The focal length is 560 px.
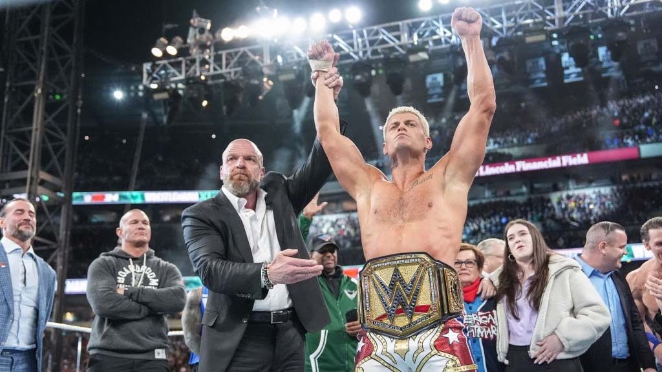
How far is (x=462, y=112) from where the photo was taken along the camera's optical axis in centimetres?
1877

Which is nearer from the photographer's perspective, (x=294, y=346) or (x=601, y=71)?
(x=294, y=346)

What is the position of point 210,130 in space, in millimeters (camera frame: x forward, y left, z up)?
(17969, 3855, 1788)

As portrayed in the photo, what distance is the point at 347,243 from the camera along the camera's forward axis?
15.7 meters

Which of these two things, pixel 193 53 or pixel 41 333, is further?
pixel 193 53

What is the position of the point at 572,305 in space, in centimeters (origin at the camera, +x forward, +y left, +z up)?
(271, -117, -58)

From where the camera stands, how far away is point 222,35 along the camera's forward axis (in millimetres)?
10070

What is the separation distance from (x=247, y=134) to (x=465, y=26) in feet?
53.2

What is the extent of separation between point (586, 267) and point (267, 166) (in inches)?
578

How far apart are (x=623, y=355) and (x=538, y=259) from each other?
3.31ft

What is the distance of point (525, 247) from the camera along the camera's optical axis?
290cm

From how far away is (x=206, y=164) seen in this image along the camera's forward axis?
56.4ft

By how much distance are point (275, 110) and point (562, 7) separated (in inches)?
432

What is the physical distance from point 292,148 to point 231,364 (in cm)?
1581

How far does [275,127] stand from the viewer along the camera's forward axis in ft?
59.8

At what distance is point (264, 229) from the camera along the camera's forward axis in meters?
2.40

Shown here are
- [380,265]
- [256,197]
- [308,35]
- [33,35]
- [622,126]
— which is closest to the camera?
[380,265]

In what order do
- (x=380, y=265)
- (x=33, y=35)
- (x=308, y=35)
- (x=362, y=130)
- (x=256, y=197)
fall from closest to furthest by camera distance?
1. (x=380, y=265)
2. (x=256, y=197)
3. (x=33, y=35)
4. (x=308, y=35)
5. (x=362, y=130)

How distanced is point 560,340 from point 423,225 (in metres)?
1.09

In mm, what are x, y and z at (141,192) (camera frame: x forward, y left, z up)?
(16078, 5429, -176)

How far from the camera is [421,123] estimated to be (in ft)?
7.68

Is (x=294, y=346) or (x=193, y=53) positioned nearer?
(x=294, y=346)

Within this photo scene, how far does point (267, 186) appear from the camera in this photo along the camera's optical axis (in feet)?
8.34
